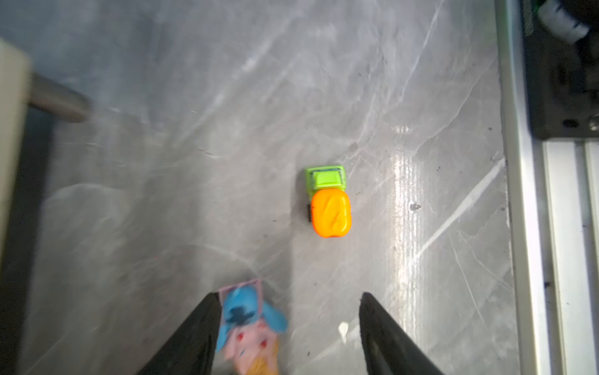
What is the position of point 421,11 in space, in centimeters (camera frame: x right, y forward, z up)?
(10.3, 18.7, 14.0)

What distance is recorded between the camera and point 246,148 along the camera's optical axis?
0.183 meters

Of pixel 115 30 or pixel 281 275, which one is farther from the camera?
pixel 115 30

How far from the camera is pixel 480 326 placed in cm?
16.8

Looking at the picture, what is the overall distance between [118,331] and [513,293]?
12.02 inches

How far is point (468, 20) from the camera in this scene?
0.185 meters

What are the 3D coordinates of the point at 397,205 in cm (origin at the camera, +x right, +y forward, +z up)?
(7.6, 17.6, -1.3)

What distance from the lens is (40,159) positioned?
0.616 ft

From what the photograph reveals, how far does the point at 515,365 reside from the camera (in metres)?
0.165

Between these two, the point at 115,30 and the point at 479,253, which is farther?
the point at 115,30

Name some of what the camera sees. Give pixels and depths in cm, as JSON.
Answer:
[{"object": "orange-topped green block", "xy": [328, 202], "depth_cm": 14.2}]

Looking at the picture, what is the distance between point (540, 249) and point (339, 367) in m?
0.170

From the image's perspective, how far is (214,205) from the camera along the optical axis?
180 millimetres

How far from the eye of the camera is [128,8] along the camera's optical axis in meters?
0.197

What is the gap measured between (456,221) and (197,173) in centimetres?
21.0

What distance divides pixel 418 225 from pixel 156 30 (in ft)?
0.914

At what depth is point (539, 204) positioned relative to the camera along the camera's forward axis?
175 millimetres
